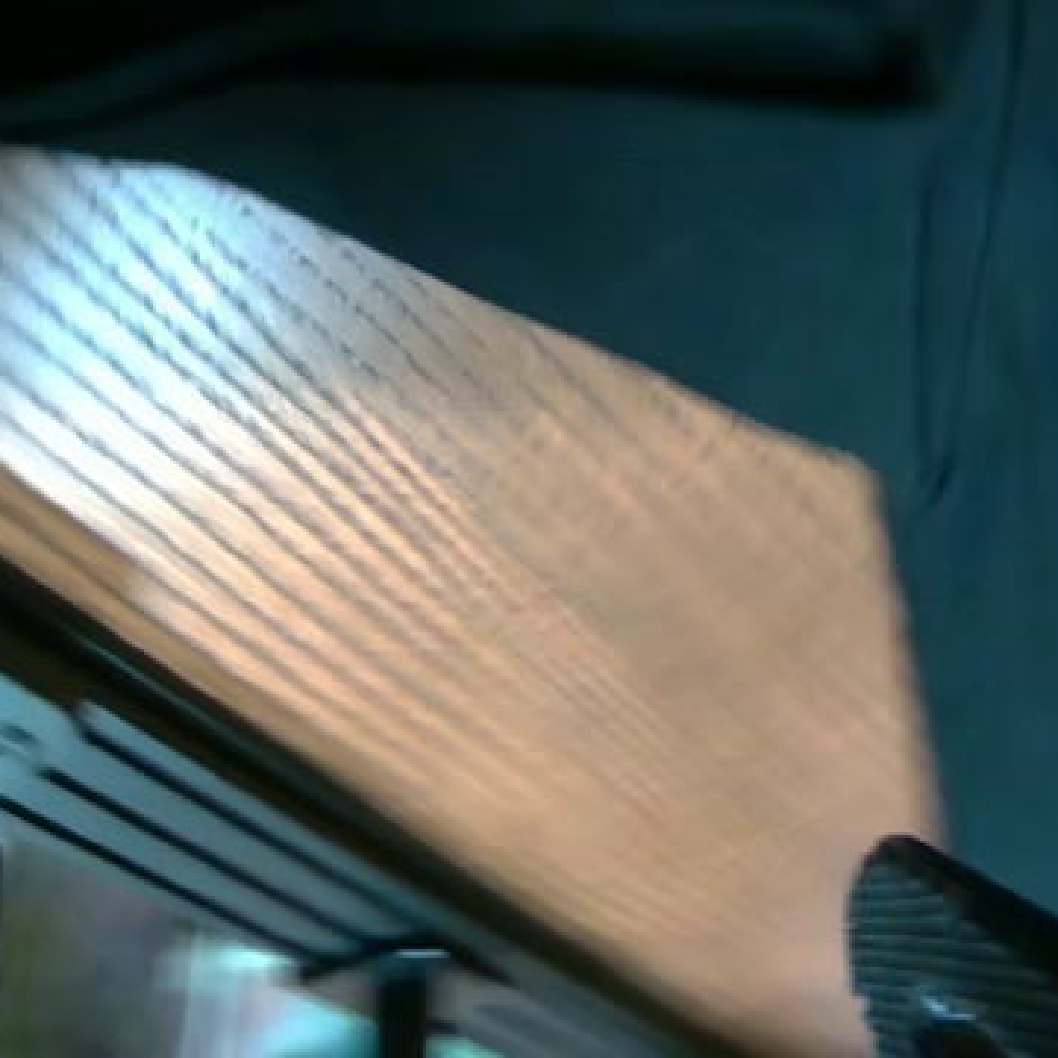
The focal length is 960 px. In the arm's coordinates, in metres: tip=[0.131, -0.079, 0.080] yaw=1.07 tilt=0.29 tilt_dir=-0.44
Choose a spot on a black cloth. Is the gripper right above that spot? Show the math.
Black cloth: at (985, 245)
Going straight down, the gripper lands at: (419, 358)
Gap right in the image ~ 0.088 m
Gap up in the image ~ 0.022 m
Image right, in the arm's axes = (cos(yaw), sin(yaw)) = (cos(1.07), sin(1.07)) = (0.480, 0.877)
Image up, in the arm's axes = (-sin(yaw), cos(yaw)) = (-0.877, 0.480)
Move = gap right * image right + gap up * image up = 0.088 * (0.480, 0.877) + 0.022 * (-0.877, 0.480) = (0.023, 0.088) m
Goal = tip + move = (0.131, -0.079) + (0.023, 0.088) = (0.154, 0.009) m
Length of the move = sqrt(0.023**2 + 0.088**2) = 0.091 m
Lined up (within 0.02 m)? 0.091 >= 0.02, so no
